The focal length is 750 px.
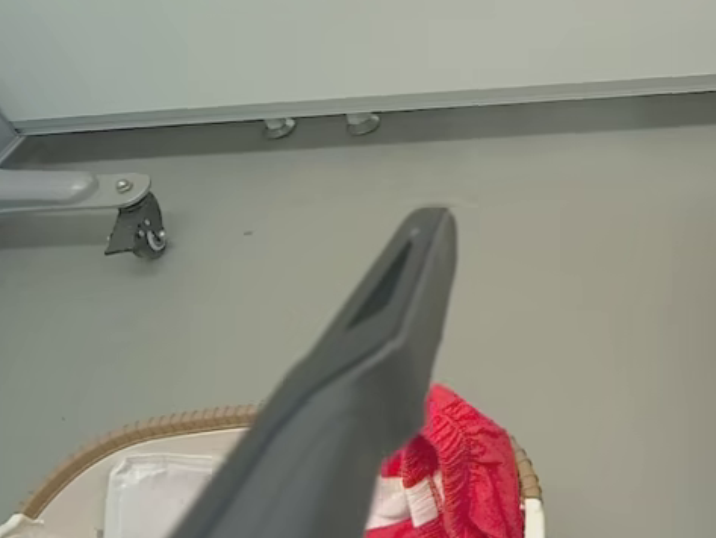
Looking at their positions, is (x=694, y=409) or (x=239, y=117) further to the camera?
(x=239, y=117)

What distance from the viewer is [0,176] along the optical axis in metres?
0.913

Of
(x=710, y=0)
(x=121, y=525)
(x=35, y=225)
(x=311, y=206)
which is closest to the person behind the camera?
(x=121, y=525)

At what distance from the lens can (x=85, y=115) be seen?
99.3 centimetres

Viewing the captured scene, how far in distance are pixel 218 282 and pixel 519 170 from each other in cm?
33.8

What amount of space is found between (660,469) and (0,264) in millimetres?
778

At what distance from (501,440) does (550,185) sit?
453mm

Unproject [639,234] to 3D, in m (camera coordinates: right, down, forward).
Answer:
(0.272, -0.034, 0.698)

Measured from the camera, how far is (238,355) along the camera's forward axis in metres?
0.766

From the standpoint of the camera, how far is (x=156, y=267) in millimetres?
894

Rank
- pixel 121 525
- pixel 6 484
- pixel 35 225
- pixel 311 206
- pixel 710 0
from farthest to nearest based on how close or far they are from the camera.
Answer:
1. pixel 35 225
2. pixel 311 206
3. pixel 6 484
4. pixel 710 0
5. pixel 121 525

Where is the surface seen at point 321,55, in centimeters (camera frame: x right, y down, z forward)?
(-3.7, -23.0, 82.8)

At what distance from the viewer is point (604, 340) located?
0.631 m

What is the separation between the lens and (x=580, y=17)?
2.301 feet

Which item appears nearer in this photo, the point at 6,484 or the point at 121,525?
the point at 121,525

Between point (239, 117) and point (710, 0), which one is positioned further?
point (239, 117)

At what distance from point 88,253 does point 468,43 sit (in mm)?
493

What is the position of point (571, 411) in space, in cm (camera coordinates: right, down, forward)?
(17.1, 11.7, 59.6)

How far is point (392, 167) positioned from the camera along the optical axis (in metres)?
0.893

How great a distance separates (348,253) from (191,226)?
20.9 centimetres

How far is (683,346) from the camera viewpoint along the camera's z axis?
0.598 m

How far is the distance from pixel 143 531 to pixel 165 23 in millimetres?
538

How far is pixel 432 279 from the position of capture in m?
0.099
